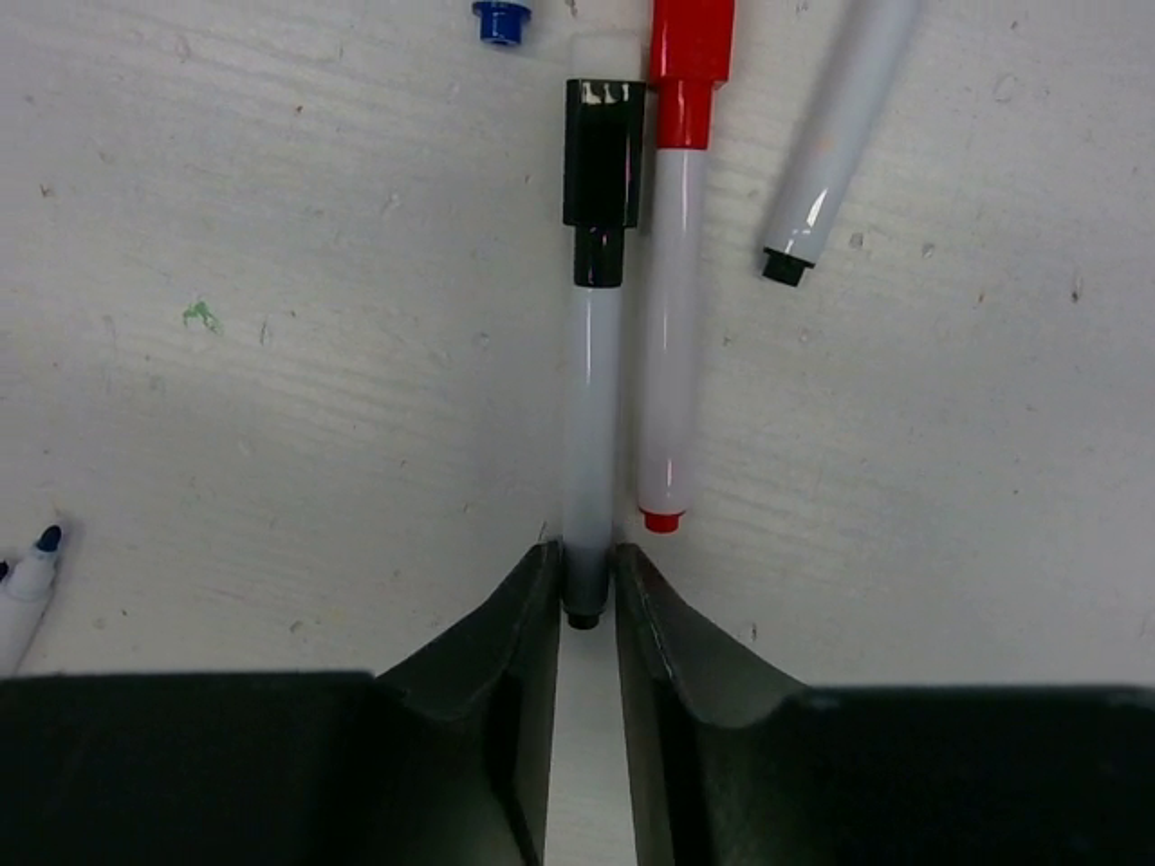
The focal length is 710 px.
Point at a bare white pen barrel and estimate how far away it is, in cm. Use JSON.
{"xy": [872, 44], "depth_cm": 11.5}
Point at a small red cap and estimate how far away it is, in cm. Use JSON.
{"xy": [663, 524], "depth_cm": 14.1}
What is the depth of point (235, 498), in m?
0.147
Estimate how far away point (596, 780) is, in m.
0.171
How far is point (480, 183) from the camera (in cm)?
12.8
